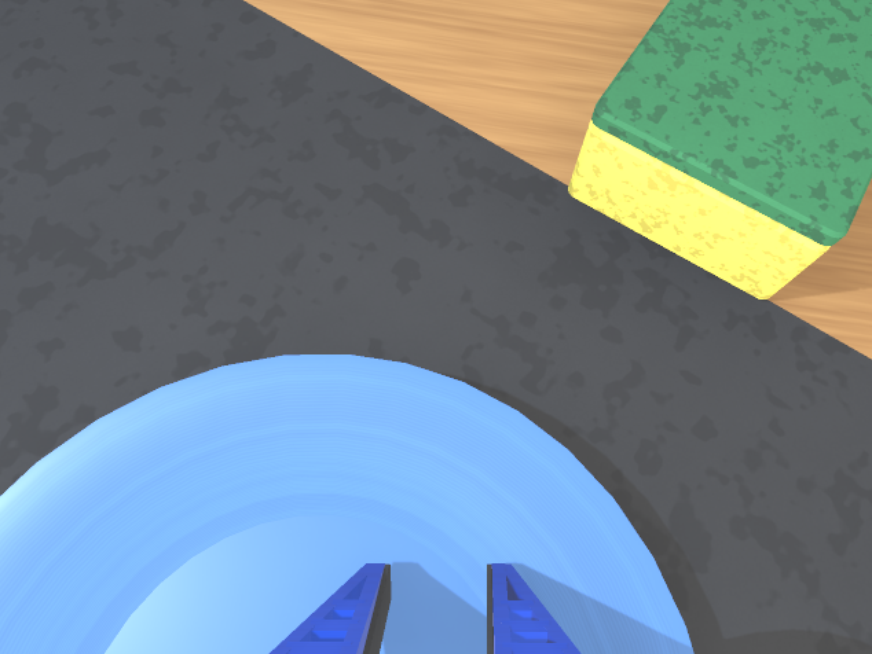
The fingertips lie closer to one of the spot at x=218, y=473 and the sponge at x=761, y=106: the spot at x=218, y=473.
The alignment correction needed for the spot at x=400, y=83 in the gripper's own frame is 0.7 inches to the left and 4.7 inches up.
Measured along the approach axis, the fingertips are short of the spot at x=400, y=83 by 3.8 inches.
